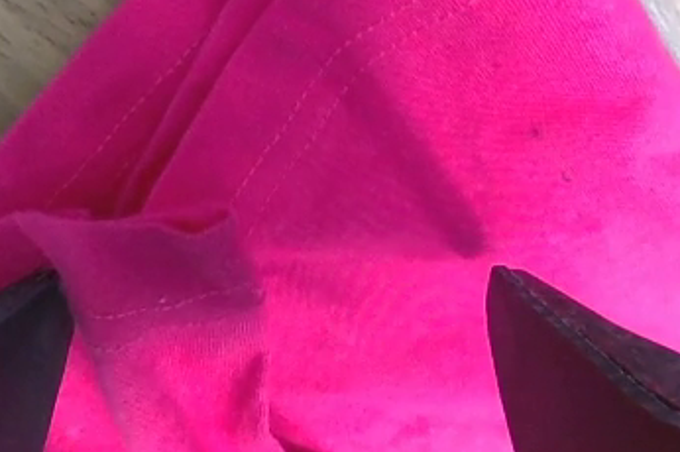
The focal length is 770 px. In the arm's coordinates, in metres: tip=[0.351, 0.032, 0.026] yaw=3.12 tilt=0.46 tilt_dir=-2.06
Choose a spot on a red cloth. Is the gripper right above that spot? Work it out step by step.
Red cloth: at (388, 81)
Where the gripper would land: (276, 277)
Offset right in the picture ≈ 0.021 m
Offset up in the picture ≈ 0.038 m
Picture right, in the arm's axes = (cos(yaw), sin(yaw)) = (cos(3.12), sin(3.12)) = (-1.000, 0.022)
Picture up, in the arm's axes = (-sin(yaw), cos(yaw)) = (-0.022, -1.000)
Move = offset right · picture right + offset up · picture up = 0.021 · (-1.000, 0.022) + 0.038 · (-0.022, -1.000) = (-0.022, -0.038) m
Target = tip + move = (0.351, 0.032) + (-0.022, -0.038) = (0.329, -0.006) m
Length of the move = √((-0.022)² + (-0.038)²) = 0.044 m
Lined up (within 0.02 m)? 0.044 ≥ 0.02, so no
